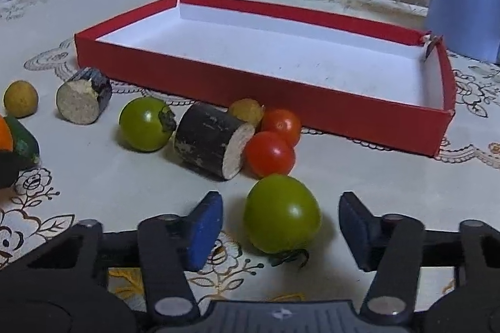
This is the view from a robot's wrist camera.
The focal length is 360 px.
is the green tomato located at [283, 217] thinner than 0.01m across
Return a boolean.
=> False
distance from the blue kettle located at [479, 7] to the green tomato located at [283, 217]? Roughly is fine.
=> 0.41m
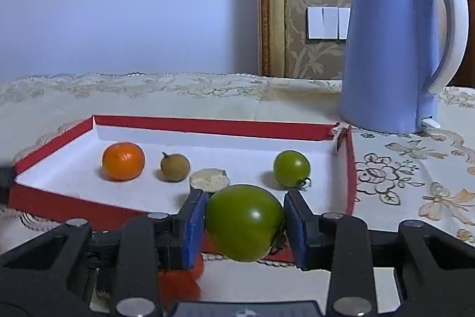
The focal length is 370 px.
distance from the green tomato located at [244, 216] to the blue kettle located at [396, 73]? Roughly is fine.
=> 0.39m
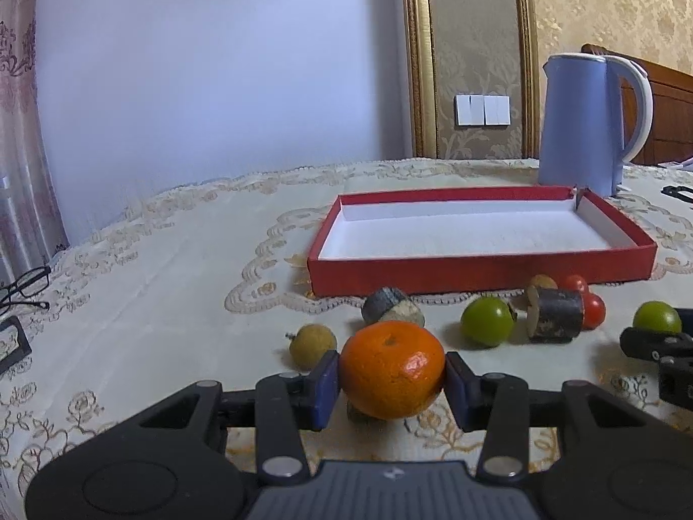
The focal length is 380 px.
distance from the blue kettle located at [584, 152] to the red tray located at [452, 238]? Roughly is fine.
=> 0.30m
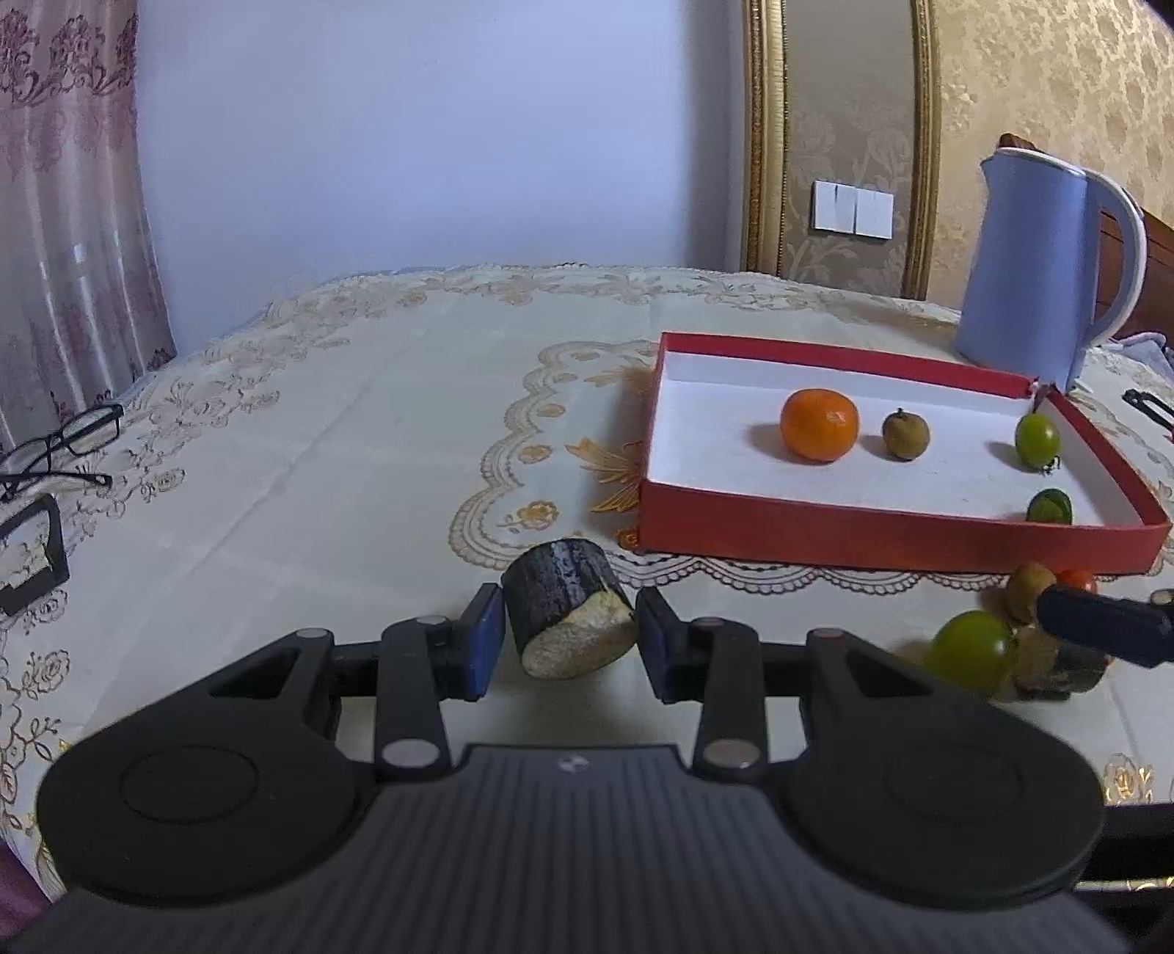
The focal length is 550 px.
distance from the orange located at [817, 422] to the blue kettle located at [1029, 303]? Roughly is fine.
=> 0.34m
